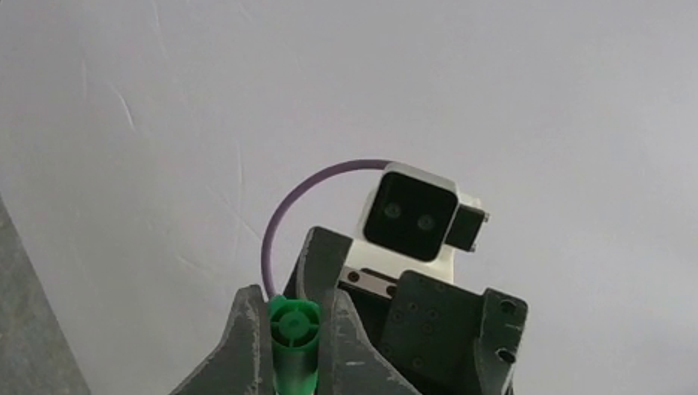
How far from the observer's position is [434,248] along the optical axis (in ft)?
1.108

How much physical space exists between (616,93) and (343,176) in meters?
0.356

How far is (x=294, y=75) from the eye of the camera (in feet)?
2.571

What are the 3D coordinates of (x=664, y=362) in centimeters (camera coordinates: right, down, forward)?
(40.4, 21.4, 84.3)

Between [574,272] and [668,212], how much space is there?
5.58 inches

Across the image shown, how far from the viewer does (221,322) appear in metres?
0.776

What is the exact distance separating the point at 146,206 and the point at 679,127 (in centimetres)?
66.7

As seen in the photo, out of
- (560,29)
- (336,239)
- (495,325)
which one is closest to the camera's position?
(495,325)

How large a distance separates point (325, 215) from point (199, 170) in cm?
16.2

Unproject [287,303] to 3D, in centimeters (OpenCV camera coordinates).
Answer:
(-1.3, 2.3, 13.6)

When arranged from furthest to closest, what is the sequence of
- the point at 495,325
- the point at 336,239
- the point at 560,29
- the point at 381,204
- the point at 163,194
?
the point at 560,29 > the point at 163,194 > the point at 381,204 > the point at 336,239 > the point at 495,325

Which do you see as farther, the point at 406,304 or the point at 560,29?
the point at 560,29

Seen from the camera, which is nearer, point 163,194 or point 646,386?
point 163,194

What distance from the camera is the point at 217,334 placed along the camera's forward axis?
31.53 inches

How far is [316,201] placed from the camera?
78.6cm

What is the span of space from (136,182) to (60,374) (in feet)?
0.773

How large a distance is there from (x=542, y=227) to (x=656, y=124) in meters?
0.194

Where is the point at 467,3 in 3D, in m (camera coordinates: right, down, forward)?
(0.142, -0.235, 0.806)

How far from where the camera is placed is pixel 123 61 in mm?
760

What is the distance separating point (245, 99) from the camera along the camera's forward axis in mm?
777

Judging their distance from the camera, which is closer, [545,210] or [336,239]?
[336,239]

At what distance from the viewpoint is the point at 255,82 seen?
2.554 feet

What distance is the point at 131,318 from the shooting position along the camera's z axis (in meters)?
0.762
